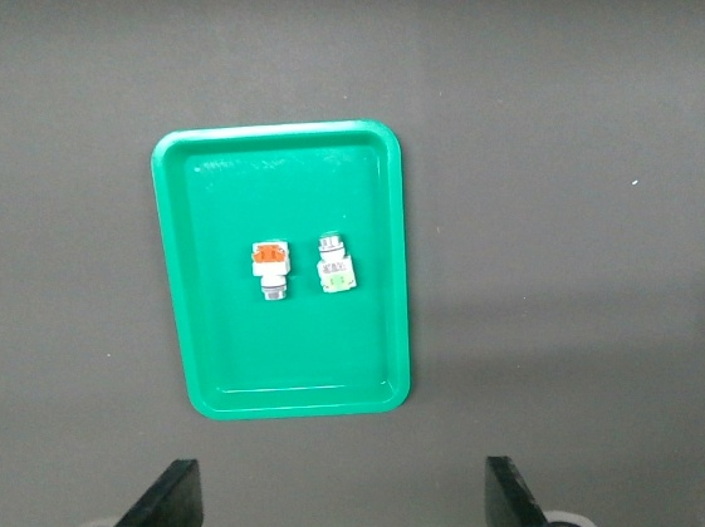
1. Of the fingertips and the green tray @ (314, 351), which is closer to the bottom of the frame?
The fingertips
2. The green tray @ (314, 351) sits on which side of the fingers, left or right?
Left
